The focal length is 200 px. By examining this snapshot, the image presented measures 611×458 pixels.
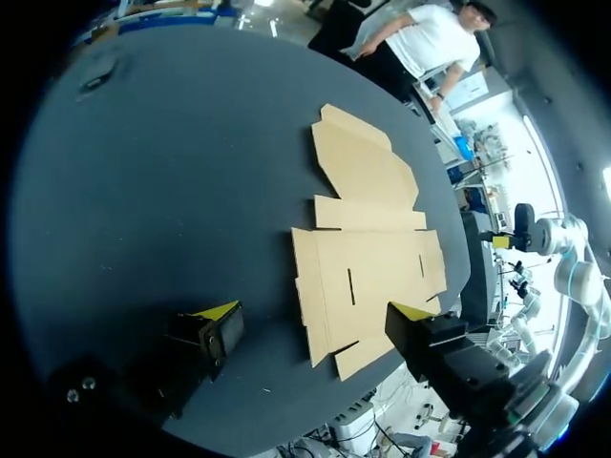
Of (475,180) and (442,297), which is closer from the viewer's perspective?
(442,297)

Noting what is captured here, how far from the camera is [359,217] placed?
0.267m

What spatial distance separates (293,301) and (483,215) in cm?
178.1

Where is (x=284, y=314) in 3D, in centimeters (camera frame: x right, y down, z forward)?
(-2.9, 7.4, 17.9)

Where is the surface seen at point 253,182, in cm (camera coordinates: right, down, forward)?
(-6.1, -5.4, 19.1)

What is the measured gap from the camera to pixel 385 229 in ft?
0.974

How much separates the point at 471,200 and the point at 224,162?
4348 millimetres

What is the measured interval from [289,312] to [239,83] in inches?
11.73

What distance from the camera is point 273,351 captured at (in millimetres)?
163

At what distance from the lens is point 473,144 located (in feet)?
9.567

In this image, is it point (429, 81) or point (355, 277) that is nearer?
point (355, 277)

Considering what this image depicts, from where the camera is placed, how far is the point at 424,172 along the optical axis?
0.476 m

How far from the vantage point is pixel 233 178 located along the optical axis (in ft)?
0.589

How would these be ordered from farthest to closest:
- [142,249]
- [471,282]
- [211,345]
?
[471,282], [142,249], [211,345]

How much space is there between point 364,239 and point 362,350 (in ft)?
0.484

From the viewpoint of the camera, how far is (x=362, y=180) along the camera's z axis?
0.289 m

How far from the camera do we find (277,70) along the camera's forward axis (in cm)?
25.3

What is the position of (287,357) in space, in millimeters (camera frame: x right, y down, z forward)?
(-26, 118, 169)

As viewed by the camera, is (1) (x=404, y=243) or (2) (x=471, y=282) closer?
(1) (x=404, y=243)

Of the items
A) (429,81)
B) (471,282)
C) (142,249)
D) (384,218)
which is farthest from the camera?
(429,81)

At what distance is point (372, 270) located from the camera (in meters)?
0.260

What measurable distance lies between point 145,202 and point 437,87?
163.34 inches

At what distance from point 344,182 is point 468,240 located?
1.103 meters
